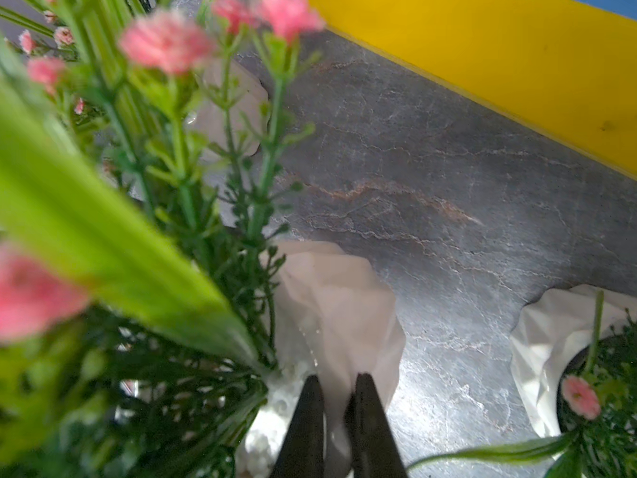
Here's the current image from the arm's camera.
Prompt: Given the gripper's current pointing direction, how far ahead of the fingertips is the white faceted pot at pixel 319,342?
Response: 0.01 metres

